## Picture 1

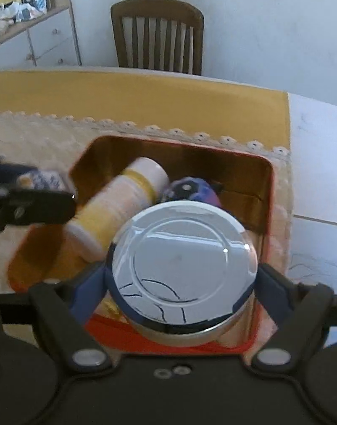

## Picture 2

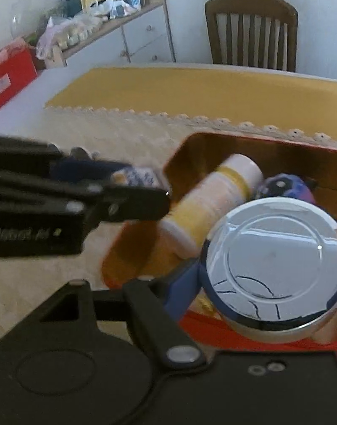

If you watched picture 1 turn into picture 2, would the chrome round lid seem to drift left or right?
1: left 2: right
2
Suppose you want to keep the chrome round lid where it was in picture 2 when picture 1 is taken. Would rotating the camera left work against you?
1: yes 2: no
2
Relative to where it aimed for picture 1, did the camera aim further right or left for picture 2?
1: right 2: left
2
